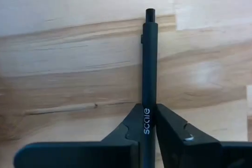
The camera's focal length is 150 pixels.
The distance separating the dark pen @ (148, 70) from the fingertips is 0.031 m.
